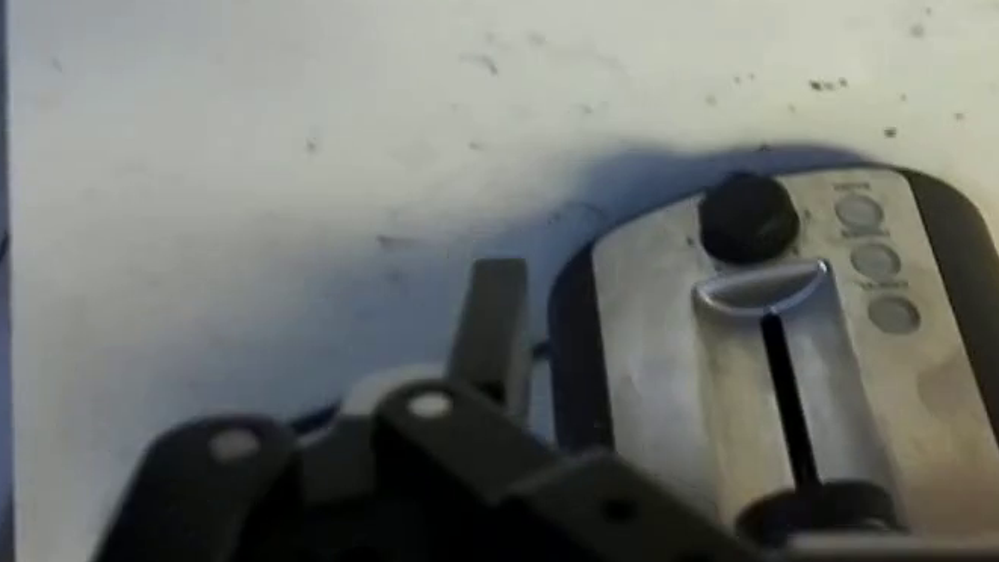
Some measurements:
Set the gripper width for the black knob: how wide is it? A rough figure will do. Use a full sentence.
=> The estimated width of the black knob is 1 in.
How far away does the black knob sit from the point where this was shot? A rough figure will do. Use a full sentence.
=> From the lens, the black knob is about 13 in away.
